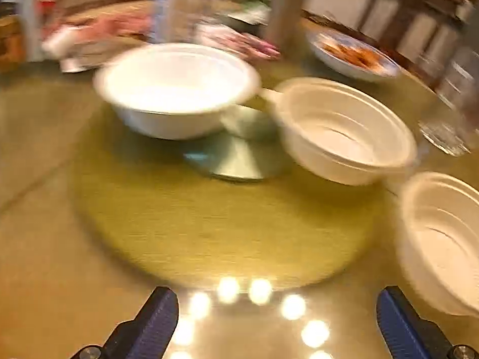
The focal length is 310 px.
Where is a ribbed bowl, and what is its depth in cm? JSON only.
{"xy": [345, 131], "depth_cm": 35.8}
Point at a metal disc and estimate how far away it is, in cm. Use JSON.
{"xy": [237, 159], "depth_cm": 29.7}
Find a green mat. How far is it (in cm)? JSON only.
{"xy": [212, 225], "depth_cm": 24.9}
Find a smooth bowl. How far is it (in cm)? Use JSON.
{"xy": [176, 88], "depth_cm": 32.6}
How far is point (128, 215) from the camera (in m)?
0.234
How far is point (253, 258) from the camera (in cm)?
23.8
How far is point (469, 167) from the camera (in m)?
0.454
